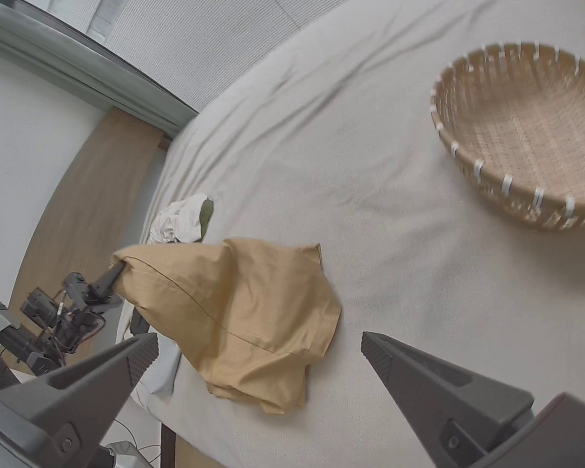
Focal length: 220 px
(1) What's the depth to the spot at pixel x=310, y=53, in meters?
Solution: About 0.614 m
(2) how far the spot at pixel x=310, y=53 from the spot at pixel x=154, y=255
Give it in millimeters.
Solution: About 767 mm
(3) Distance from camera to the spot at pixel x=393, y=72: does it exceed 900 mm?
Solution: No
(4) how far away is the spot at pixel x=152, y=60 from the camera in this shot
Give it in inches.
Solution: About 35.1 in
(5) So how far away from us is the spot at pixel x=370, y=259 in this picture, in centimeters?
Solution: About 29.0 cm
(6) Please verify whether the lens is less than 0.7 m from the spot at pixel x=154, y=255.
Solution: Yes
